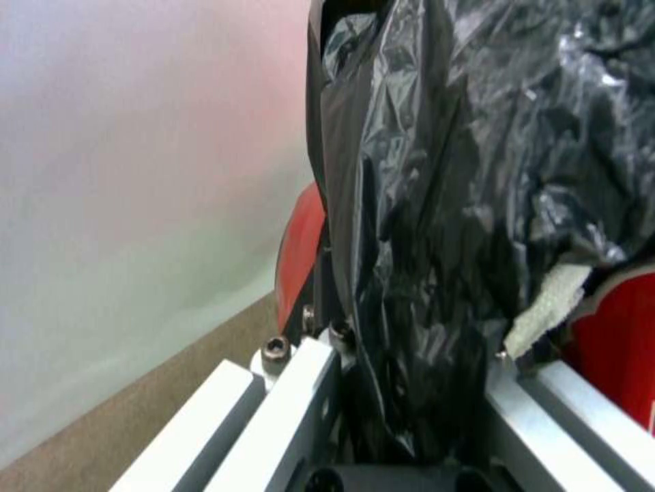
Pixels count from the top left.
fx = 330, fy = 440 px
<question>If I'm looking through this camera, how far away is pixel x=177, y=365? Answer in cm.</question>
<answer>44.5 cm.</answer>
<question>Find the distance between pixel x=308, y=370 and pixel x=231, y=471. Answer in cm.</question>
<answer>2.5 cm.</answer>
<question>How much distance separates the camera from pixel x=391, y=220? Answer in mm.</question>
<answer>79 mm.</answer>
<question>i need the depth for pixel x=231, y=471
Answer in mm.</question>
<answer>61 mm.</answer>
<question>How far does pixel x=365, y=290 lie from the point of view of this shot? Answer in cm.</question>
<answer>8.0 cm.</answer>
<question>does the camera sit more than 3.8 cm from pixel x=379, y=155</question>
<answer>Yes.</answer>
